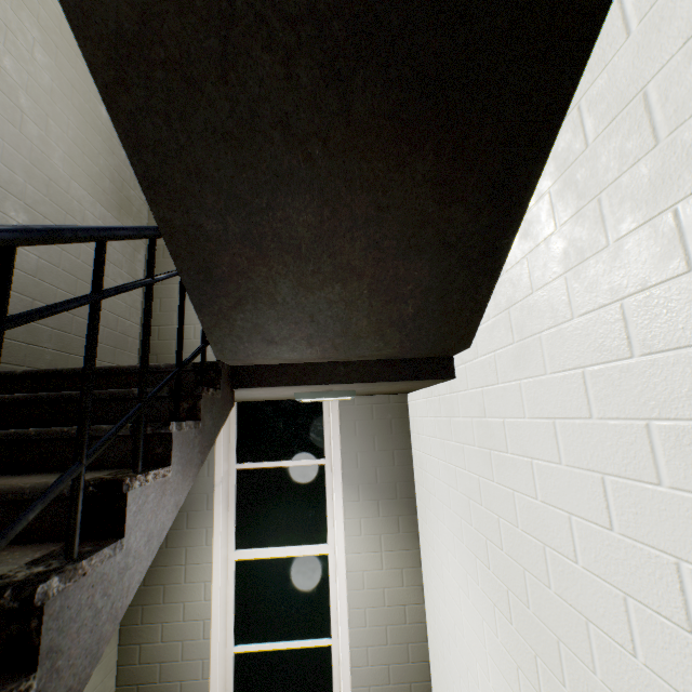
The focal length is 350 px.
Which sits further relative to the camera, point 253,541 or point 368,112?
point 253,541

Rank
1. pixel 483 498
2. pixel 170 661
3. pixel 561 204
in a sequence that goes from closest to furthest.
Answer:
pixel 561 204 < pixel 483 498 < pixel 170 661

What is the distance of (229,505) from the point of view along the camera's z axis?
12.3ft

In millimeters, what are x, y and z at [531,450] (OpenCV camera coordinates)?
(787, 443, 1469)

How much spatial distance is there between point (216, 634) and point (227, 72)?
14.4 ft

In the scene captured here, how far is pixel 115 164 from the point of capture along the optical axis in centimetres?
361

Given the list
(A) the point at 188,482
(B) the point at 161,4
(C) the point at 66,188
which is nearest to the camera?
(B) the point at 161,4

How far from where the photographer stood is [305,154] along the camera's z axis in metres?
1.22

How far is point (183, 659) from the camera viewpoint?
3328mm

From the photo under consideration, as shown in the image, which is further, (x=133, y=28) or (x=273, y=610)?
(x=273, y=610)

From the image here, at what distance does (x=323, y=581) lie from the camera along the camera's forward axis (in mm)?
3668

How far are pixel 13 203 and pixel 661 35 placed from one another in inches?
137

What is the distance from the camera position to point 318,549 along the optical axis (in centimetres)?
370

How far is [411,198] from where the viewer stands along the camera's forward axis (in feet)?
4.46

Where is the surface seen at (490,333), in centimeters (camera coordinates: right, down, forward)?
(75, -6, 180)

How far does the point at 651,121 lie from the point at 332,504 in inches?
151

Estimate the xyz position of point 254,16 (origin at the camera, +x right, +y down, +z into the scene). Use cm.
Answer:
(-25, -90, 95)

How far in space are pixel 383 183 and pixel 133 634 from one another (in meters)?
4.55

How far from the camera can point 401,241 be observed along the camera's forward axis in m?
1.50

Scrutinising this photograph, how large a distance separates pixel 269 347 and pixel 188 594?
3.08 m

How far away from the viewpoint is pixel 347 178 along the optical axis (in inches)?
50.8

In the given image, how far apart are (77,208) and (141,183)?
248 centimetres

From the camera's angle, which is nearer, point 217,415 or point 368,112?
point 368,112
